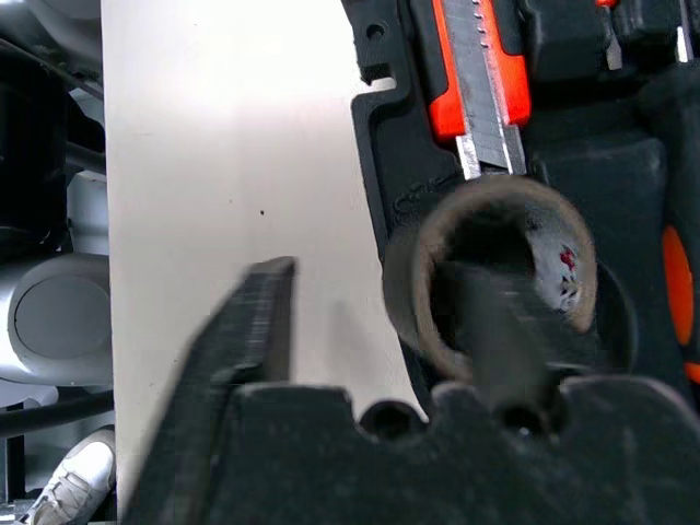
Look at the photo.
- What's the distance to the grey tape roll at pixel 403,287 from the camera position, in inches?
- Looks like 4.0 inches.
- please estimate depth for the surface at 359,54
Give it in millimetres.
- 127 millimetres, roughly.
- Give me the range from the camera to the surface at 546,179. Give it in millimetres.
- Depth: 123 millimetres.
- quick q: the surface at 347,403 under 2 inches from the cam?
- nope
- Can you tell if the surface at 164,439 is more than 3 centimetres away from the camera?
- yep
